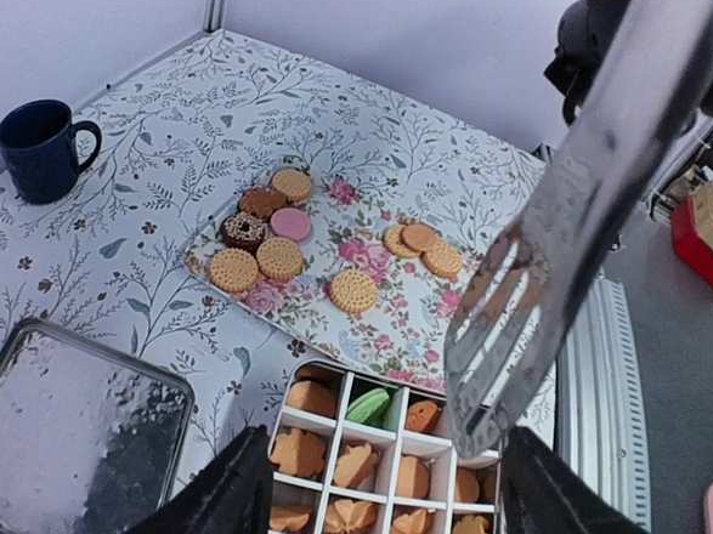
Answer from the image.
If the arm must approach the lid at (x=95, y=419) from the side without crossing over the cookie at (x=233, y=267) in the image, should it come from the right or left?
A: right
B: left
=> B
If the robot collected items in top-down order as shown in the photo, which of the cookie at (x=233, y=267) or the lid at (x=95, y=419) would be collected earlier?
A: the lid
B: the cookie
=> B
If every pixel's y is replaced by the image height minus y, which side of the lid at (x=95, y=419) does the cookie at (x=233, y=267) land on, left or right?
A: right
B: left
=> A
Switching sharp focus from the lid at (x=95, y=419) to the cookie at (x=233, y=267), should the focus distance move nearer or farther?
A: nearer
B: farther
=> B
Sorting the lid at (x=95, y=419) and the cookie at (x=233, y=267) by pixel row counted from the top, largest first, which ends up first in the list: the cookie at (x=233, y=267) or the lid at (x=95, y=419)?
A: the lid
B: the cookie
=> A
